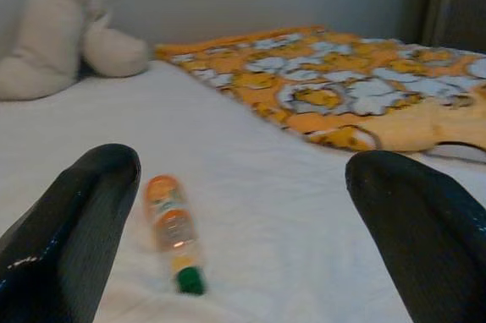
(1) Set the gripper width for the green cap at (190, 281): how wide is it, in inches? Answer in a sentence.
Solution: A grasp on the green cap at (190, 281) requires a jaw opening of about 1.1 inches.
(2) In this picture, how far from the camera is the green cap at (190, 281), in inches? Answer in a sentence.
Solution: The distance from the camera to the green cap at (190, 281) is 14.5 inches.
